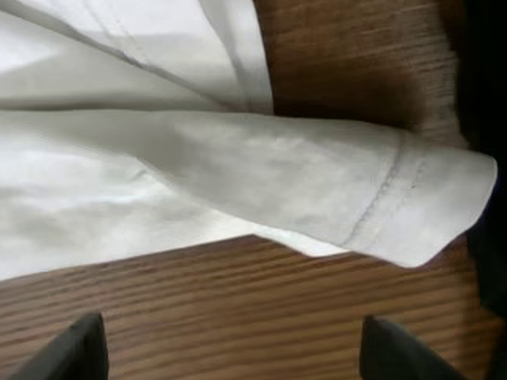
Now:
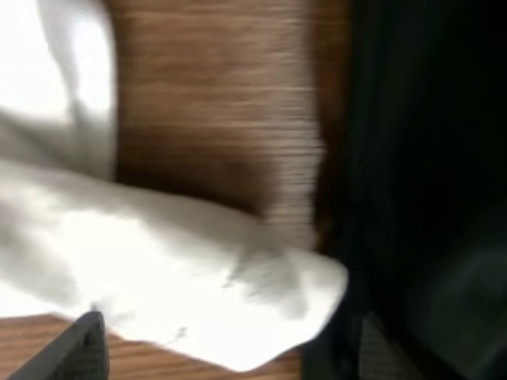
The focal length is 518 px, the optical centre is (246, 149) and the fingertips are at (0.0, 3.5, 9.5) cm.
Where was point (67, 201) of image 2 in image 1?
[243, 132]
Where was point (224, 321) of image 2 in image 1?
[391, 214]
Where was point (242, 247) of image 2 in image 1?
[394, 151]
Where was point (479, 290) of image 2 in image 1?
out of view
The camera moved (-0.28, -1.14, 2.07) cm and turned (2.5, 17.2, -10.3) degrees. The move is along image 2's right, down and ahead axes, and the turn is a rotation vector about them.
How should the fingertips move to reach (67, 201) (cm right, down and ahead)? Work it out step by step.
Same point in image 1: (243, 132)
Lens distortion: small
Corrected for the turn = (243, 132) rotated by (-2.5, -17.2, 10.3) degrees = (84, 140)
Parallax in y = 140 − 201 = -61 px
Pixels from centre = 140 − 149 = -9 px
Depth = (focal length × move down − pixels from centre × move ahead) ÷ parallax = (518 × (-1.14) − (-9) × 2.07) ÷ (-61) = (-590.52 − (-18.63)) ÷ (-61) = -571.89 ÷ (-61) = 9.4 cm
Right of the camera = (x − centre x) × depth ÷ focal length = (67 − 246) × 9.4 ÷ 518 = -3.2 cm
Down from the camera = (y − centre y) × depth ÷ focal length = (201 − 149) × 9.4 ÷ 518 = 0.9 cm
From the fingertips = (right, down, depth) − fingertips = (-3.2, 0.9, 9.4) − (0.0, 3.5, 9.5) = (-3.2, -2.6, -0.1) cm
Is that point where the fingertips would close? no
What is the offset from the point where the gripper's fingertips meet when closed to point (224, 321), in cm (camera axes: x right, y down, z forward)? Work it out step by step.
Same point in image 1: (391, 214)
Lens distortion: small
Corrected for the turn = (391, 214) rotated by (-2.5, -17.2, 10.3) degrees = (218, 245)
Parallax in y = 245 − 321 = -76 px
Pixels from centre = 245 − 149 = 96 px
Depth = (focal length × move down − pixels from centre × move ahead) ÷ parallax = (518 × (-1.14) − 96 × 2.07) ÷ (-76) = (-590.52 − 198.72) ÷ (-76) = -789.24 ÷ (-76) = 10.4 cm
Right of the camera = (x − centre x) × depth ÷ focal length = (224 − 246) × 10.4 ÷ 518 = -0.4 cm
Down from the camera = (y − centre y) × depth ÷ focal length = (321 − 149) × 10.4 ÷ 518 = 3.5 cm
From the fingertips = (right, down, depth) − fingertips = (-0.4, 3.5, 10.4) − (0.0, 3.5, 9.5) = (-0.4, 0.0, 0.9) cm
Is that point where the fingertips would close? maybe
